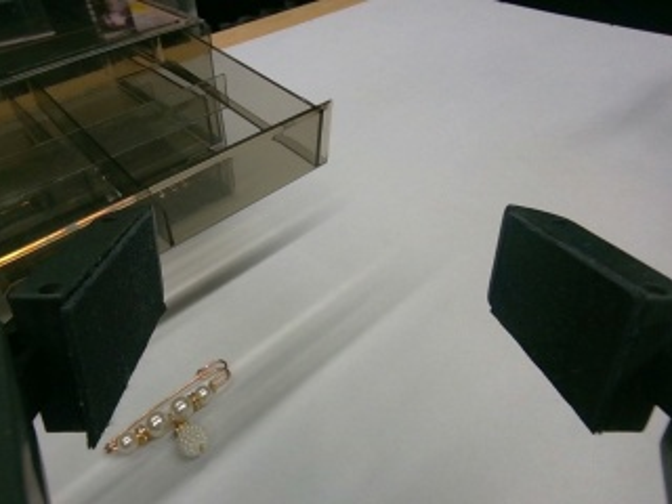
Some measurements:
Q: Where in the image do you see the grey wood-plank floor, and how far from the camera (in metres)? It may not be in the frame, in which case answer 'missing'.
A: missing
Q: How far into the scene is the point at (635, 299), counting from the camera? Reply in plain English.
A: About 0.064m from the camera.
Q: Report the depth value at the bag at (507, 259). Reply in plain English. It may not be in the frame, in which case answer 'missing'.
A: missing
Q: please estimate depth for the brooch at (169, 412)
Reply in plain English. It may not be in the frame, in which case answer 'missing'.
A: I'd estimate 0.182m.
Q: Please tell me the depth of the point at (238, 366) as seen from the camera. Reply in plain English.
A: Approximately 0.202m.
